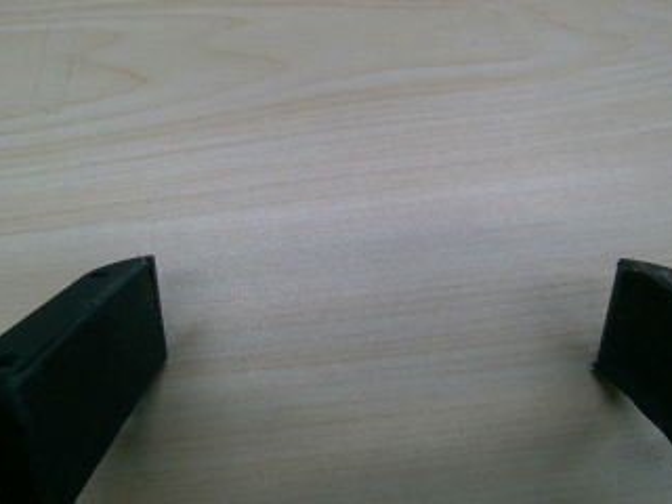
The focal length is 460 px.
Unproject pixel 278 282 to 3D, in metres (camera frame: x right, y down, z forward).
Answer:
(-0.014, 0.007, 0.109)

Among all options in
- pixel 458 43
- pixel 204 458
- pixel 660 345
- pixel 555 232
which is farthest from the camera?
pixel 458 43

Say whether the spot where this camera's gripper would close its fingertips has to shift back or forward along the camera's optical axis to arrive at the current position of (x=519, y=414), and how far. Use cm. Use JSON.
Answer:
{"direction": "back", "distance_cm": 1.9}

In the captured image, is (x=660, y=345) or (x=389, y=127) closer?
(x=660, y=345)

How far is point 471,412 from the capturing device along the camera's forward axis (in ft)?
0.311

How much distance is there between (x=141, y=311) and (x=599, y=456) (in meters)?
0.093

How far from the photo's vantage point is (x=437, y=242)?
0.369 ft

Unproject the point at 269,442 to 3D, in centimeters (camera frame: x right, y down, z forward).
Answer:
(-1.4, 3.9, 9.3)

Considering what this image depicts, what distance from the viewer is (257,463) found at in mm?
92

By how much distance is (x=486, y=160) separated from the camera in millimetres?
123

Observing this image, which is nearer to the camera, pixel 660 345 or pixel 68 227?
pixel 660 345

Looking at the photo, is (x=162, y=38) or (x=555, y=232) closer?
(x=555, y=232)

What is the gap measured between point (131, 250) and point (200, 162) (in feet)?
0.099

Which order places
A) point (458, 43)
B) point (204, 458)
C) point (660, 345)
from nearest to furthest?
point (660, 345)
point (204, 458)
point (458, 43)

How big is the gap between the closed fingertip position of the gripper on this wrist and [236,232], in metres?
0.038

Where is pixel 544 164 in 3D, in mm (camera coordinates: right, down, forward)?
(57, -24, 122)

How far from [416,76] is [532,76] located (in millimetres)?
35

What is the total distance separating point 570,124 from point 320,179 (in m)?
0.073

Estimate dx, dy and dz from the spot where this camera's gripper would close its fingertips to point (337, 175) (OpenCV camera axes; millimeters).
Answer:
(-10, -28, 9)

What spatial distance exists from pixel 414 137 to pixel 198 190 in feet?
0.200

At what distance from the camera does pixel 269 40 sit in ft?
0.482

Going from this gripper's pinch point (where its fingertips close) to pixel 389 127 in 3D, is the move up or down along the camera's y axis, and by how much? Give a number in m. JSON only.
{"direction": "up", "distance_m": 0.043}

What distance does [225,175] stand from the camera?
0.405 feet

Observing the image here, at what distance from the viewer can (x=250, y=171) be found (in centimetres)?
12.4

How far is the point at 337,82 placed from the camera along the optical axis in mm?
138

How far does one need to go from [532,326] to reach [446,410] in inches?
1.10

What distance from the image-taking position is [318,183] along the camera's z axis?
121 millimetres
